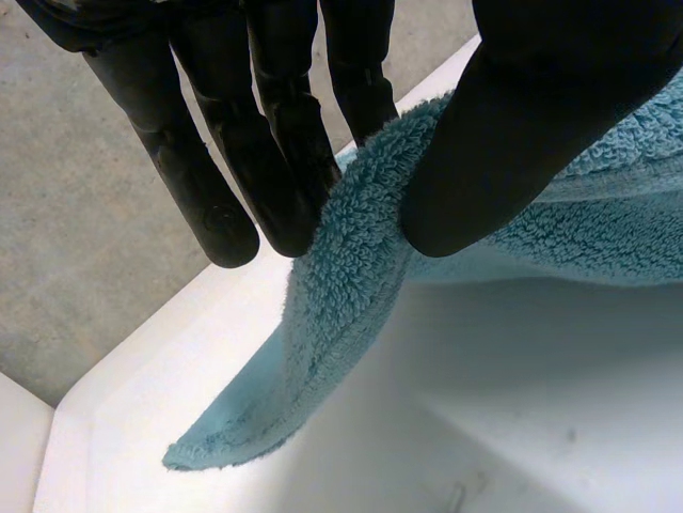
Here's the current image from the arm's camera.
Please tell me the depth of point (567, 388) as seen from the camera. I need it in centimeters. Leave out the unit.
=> 18.2
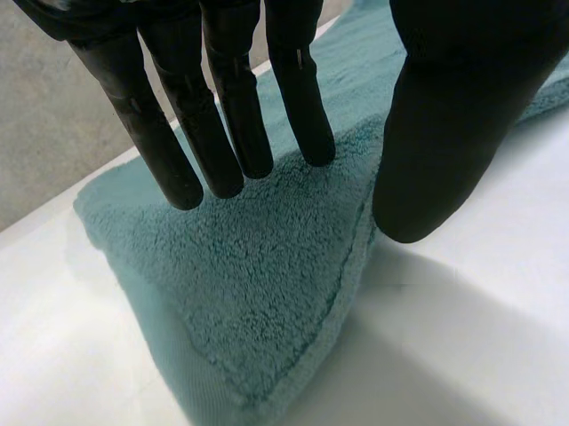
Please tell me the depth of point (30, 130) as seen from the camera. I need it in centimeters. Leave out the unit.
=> 52.9
